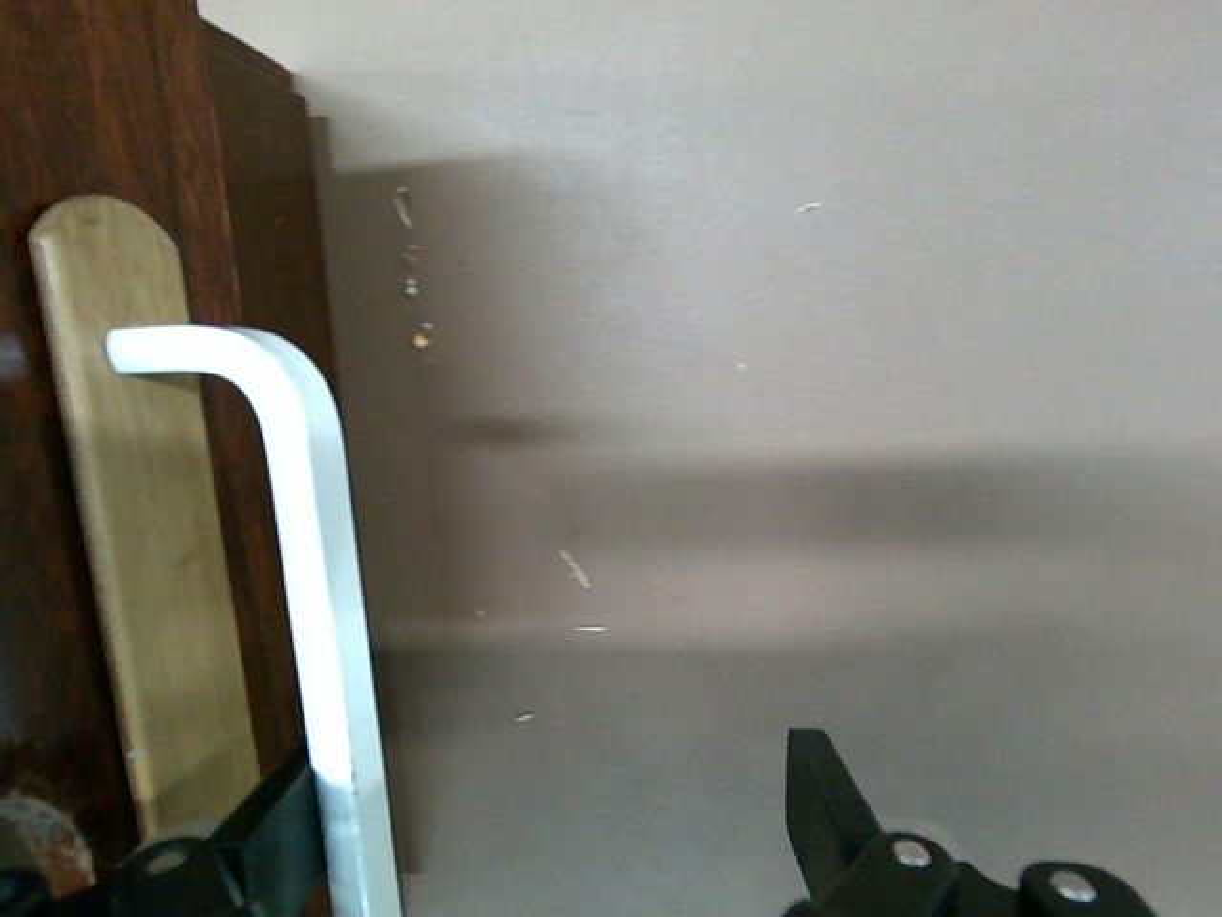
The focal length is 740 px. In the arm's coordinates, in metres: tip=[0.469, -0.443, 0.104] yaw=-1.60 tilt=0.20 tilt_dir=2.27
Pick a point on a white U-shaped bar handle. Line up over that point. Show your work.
White U-shaped bar handle: pixel (287, 390)
Spot straight below the gripper: (633, 569)
Error right in the picture ≈ -0.037 m
Error up in the picture ≈ 0.083 m
Picture right, in the arm's axes = (cos(yaw), sin(yaw)) = (cos(-1.60), sin(-1.60)) = (-0.029, -1.000)
Picture up, in the arm's axes = (-sin(yaw), cos(yaw)) = (1.000, -0.029)
Move = error right * picture right + error up * picture up = -0.037 * (-0.029, -1.000) + 0.083 * (1.000, -0.029) = (0.084, 0.035) m
Target = tip + move = (0.469, -0.443) + (0.084, 0.035) = (0.553, -0.408) m
Distance to move = sqrt(0.084^2 + 0.035^2) = 0.091 m
Lined up before the move (within 0.02 m)? 0.091 >= 0.02, so no
